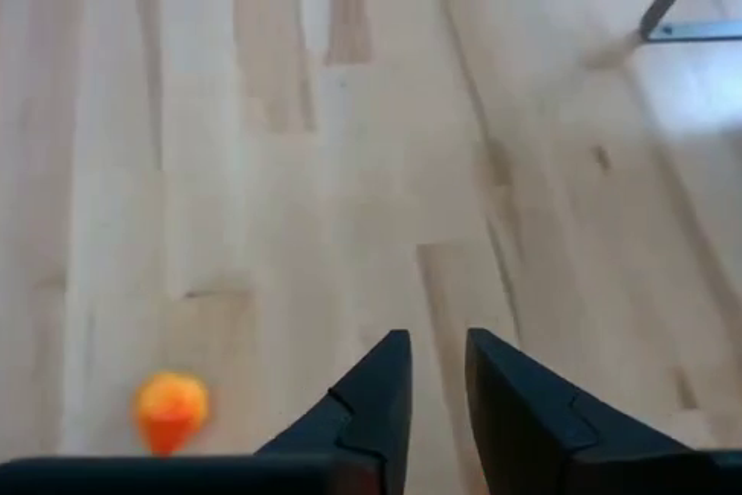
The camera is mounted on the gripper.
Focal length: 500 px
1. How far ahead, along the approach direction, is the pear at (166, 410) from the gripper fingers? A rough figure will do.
About 0.08 m
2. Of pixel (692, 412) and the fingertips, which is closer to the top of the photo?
The fingertips
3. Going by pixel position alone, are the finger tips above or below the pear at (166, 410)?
Above
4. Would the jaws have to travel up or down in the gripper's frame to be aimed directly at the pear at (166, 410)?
Down
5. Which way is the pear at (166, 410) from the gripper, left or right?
Left
